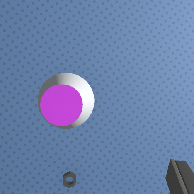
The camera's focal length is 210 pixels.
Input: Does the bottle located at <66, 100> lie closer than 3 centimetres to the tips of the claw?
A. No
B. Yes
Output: A
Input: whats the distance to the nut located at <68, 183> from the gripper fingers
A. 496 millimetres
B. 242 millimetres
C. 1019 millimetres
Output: B
